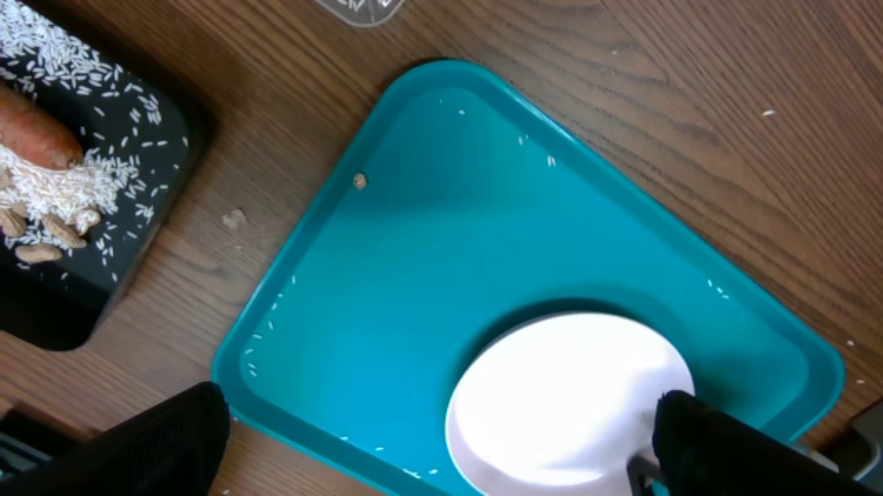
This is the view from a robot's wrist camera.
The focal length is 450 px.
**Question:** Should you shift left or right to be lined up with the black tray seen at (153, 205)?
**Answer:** left

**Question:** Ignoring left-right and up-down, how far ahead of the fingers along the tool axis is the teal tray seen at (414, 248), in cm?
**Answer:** 20.2 cm

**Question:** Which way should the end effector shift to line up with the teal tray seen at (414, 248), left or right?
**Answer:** left

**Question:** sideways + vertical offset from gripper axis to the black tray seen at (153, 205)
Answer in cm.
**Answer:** left: 18.4 cm and down: 2.7 cm

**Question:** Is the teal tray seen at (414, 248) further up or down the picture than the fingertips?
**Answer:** up

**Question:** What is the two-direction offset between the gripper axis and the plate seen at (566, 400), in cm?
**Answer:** right: 9.7 cm and down: 18.9 cm

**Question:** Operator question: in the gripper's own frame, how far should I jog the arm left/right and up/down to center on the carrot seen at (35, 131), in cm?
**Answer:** left: 22.8 cm and up: 2.2 cm

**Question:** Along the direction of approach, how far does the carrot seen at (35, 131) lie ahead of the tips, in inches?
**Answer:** 7.1 in

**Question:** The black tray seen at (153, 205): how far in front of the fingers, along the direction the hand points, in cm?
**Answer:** 19.5 cm

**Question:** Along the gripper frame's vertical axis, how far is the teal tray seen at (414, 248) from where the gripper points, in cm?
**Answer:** down: 6.1 cm

